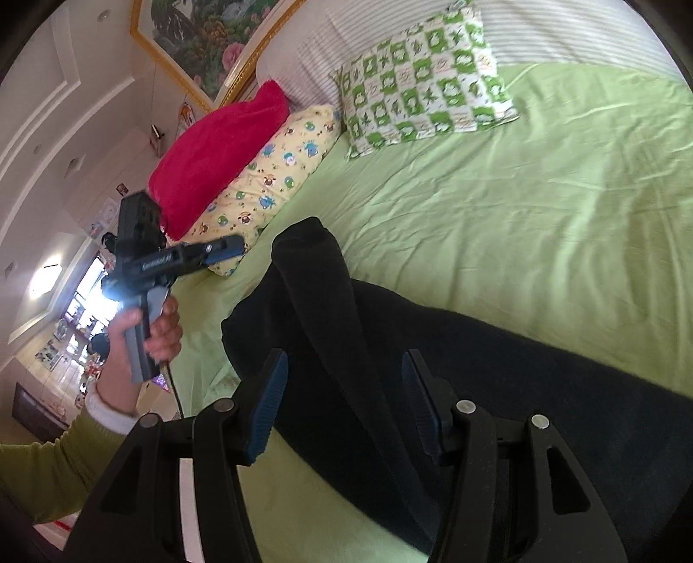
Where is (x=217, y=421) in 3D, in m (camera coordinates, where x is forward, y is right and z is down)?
(0.069, -0.040, 0.042)

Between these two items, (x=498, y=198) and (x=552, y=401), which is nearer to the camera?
(x=552, y=401)

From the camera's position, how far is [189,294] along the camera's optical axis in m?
0.556

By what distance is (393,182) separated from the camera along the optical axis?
1.148ft

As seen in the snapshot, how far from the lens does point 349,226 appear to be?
13.85 inches

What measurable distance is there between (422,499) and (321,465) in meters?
0.075

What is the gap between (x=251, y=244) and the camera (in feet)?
1.737

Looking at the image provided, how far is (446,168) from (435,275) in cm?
16.8

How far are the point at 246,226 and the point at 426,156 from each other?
1.212ft

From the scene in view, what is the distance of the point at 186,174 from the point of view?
0.467 meters

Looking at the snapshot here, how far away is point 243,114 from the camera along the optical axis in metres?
0.503

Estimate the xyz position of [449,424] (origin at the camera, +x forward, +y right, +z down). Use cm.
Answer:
(7.0, 3.3, 4.3)

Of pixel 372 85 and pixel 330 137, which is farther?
pixel 330 137

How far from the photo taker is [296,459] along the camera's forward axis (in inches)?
7.10

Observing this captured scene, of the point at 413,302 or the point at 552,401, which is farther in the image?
the point at 413,302

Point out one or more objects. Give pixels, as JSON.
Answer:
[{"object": "framed painting", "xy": [208, 39]}]

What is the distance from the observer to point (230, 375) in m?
0.302

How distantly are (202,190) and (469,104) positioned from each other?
51.8 cm
